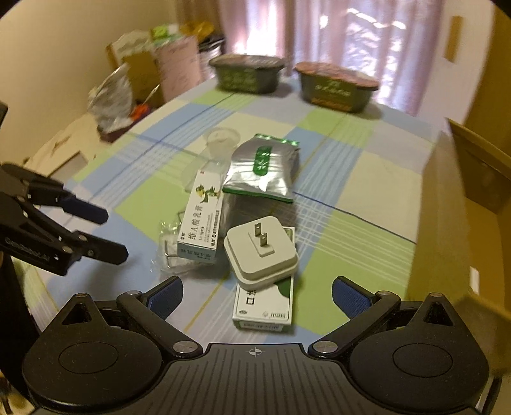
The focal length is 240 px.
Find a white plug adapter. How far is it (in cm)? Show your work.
Pixel: (259, 250)
Edge pixels: (230, 264), (290, 240)
Size in the image = sqrt((290 - 230)^2 + (264 - 240)^2) = 65 px
Actual size ≈ 6.1 cm
Depth = focal length * actual size / size in the image = 240 * 6.1 / 65 = 22.5 cm
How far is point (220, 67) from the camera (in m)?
0.516
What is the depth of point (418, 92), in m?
1.010
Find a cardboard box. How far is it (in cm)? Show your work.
Pixel: (267, 309)
Edge pixels: (234, 300), (292, 303)
Size in the image = sqrt((292 - 234)^2 + (303 - 300)^2) = 58 px
Actual size ≈ 5.5 cm
Depth = focal length * actual size / size in the image = 240 * 5.5 / 58 = 22.8 cm
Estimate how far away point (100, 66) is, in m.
1.114
